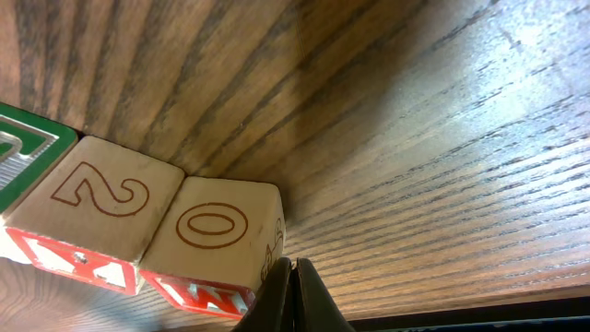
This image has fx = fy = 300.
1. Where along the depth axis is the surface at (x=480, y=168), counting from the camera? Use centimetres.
7.1 centimetres
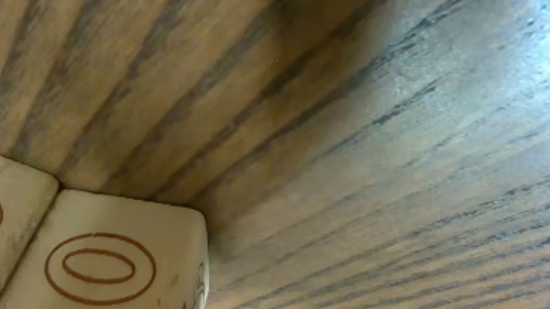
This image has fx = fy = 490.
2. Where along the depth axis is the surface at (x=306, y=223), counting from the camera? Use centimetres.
9.1 centimetres
